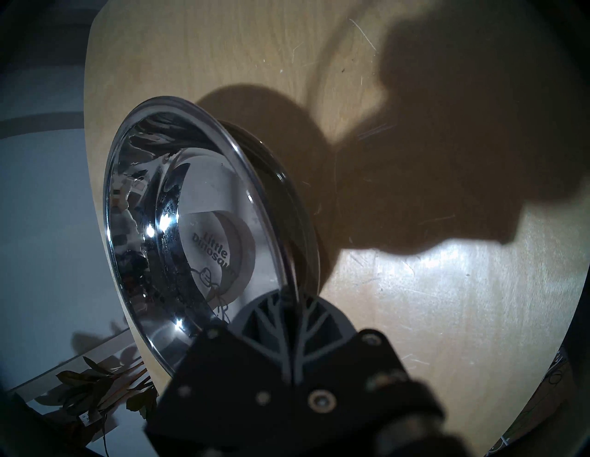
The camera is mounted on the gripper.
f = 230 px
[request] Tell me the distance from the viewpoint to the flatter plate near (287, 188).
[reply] approximately 4.8 inches
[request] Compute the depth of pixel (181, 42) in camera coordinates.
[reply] approximately 6.9 inches
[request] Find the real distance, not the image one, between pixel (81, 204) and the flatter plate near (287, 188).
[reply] approximately 55.3 inches
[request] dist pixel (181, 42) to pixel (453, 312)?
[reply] approximately 12.0 inches
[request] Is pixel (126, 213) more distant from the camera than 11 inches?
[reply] no
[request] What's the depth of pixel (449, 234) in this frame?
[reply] approximately 4.7 inches
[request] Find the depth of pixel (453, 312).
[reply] approximately 5.0 inches
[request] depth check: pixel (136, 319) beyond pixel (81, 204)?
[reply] no
